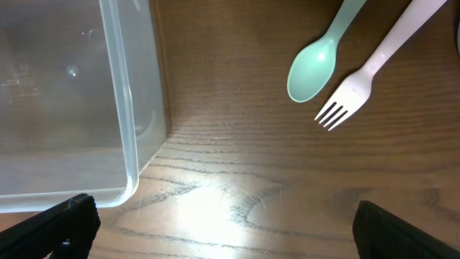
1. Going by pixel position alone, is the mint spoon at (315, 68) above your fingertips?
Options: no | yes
yes
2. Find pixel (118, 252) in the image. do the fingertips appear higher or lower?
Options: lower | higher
higher
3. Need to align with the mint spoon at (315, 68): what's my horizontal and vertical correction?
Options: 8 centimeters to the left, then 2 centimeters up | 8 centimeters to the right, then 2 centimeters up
8 centimeters to the right, then 2 centimeters up
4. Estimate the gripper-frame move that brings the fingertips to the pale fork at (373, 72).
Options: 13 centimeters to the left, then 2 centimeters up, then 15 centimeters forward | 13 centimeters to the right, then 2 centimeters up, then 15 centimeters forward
13 centimeters to the right, then 2 centimeters up, then 15 centimeters forward
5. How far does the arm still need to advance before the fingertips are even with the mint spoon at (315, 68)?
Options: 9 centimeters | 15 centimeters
15 centimeters
